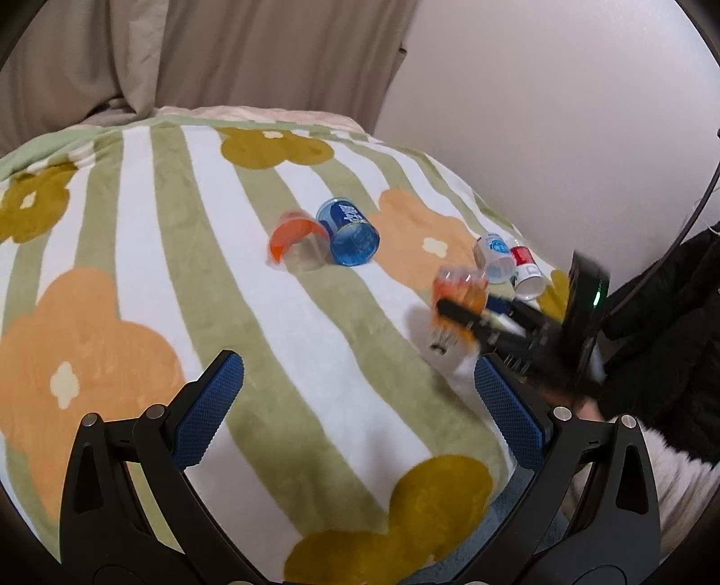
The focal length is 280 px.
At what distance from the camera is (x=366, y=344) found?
290 mm

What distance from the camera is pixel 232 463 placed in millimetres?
167

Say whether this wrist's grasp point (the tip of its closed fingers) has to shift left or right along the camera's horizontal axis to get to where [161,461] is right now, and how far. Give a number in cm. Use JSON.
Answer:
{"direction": "left", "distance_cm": 4.9}

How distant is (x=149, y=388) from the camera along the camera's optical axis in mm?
177

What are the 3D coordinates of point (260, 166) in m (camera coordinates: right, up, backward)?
(-0.187, 0.215, -0.467)

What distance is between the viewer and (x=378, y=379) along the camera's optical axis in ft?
0.873

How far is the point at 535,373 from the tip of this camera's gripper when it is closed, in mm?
131

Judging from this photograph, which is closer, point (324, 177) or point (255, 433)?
point (255, 433)

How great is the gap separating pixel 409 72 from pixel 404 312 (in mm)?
1185

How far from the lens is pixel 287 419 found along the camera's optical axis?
0.211m

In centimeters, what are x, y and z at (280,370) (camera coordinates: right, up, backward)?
(-7.4, -8.3, -24.0)

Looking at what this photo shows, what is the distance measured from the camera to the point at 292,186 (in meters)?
0.459

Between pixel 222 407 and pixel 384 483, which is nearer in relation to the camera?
pixel 222 407

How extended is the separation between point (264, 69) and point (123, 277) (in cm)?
104.0

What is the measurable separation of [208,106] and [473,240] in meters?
1.075

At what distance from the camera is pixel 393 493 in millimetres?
190

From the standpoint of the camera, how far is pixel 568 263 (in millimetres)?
682

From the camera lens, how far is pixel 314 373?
0.249 meters

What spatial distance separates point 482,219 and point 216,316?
0.590 m

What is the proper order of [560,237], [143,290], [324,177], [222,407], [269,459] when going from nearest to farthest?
[222,407] < [269,459] < [143,290] < [324,177] < [560,237]

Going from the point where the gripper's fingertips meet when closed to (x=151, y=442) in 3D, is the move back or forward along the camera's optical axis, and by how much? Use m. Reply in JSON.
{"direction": "back", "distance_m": 0.081}

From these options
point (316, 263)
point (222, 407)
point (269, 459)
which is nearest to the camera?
point (222, 407)

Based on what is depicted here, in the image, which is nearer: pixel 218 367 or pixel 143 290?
pixel 218 367

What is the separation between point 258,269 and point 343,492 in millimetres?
257

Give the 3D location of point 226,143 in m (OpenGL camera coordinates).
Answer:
(-0.278, 0.285, -0.479)

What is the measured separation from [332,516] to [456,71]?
4.104 feet

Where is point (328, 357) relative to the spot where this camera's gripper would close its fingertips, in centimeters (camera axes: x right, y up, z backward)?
(-3.1, -4.1, -13.6)
